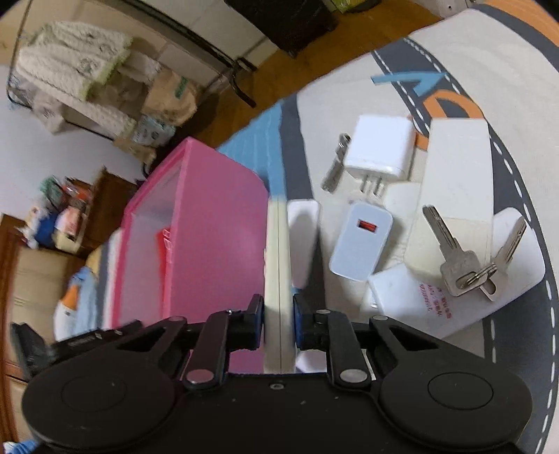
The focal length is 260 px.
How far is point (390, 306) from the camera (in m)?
0.147
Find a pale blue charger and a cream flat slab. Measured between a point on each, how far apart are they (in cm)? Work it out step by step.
Pale blue charger: at (361, 240), depth ~ 15.6 cm
Cream flat slab: at (277, 251), depth ~ 15.0 cm
Gap in the image plane ~ 5.3 cm
Depth gap = 15.6 - 15.0 = 0.6 cm
Straight-line distance = sqrt(gap in the image plane**2 + depth gap**2) = sqrt(5.3**2 + 0.6**2) = 5.3 cm
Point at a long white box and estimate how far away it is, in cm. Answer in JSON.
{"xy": [454, 185], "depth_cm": 13.4}
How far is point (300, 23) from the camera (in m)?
0.956
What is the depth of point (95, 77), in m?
0.841
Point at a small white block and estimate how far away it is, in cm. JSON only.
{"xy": [302, 240], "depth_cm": 24.2}
